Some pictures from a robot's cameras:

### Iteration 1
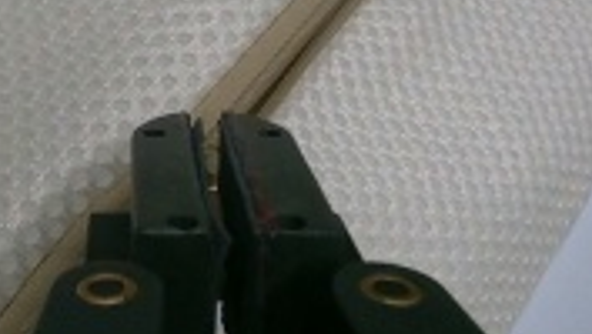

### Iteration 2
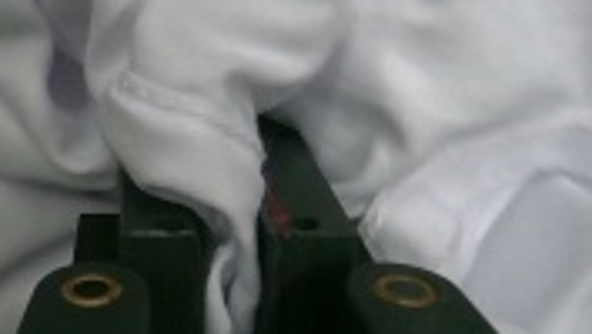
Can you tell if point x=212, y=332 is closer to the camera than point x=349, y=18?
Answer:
yep
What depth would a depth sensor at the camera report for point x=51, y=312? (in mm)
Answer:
65 millimetres
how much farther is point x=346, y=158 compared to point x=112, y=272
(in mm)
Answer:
35 millimetres
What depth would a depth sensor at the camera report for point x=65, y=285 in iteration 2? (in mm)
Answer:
69 millimetres
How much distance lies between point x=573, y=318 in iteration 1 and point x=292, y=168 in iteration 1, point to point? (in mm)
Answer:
108 millimetres
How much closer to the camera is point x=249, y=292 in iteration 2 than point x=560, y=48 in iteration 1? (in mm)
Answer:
98 millimetres
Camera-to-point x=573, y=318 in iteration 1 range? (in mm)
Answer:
175 millimetres
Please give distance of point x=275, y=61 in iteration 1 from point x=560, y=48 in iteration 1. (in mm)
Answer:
75 millimetres
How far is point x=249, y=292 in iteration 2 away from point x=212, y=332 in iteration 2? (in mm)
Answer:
6 millimetres
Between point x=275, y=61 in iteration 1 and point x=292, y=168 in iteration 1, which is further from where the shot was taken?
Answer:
point x=275, y=61 in iteration 1
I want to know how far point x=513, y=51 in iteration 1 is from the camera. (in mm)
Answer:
176 millimetres
